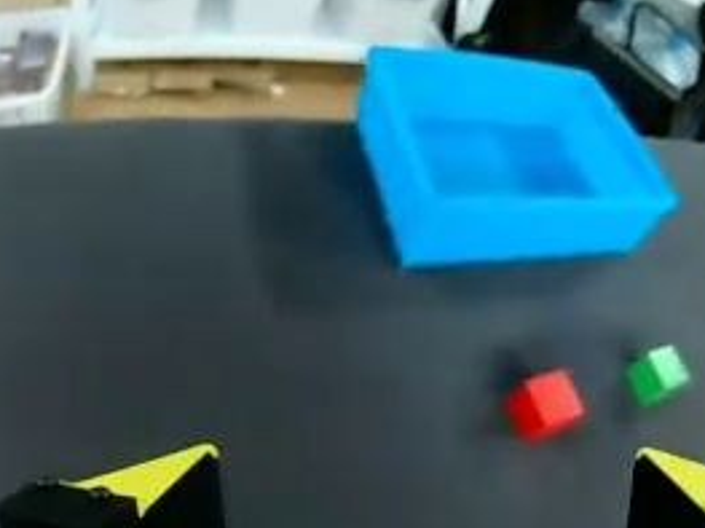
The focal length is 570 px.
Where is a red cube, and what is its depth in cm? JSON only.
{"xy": [548, 408], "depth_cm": 32.0}
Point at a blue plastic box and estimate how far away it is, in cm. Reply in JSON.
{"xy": [505, 156], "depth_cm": 50.0}
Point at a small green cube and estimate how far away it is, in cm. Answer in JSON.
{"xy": [655, 376], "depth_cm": 36.8}
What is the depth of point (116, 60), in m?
1.368
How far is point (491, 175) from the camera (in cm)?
47.8
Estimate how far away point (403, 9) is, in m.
1.500
